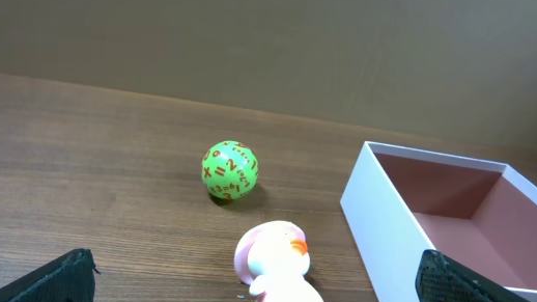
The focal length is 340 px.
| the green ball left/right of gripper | left |
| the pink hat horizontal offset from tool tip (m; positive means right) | 0.019 |
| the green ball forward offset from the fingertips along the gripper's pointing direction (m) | 0.237 |
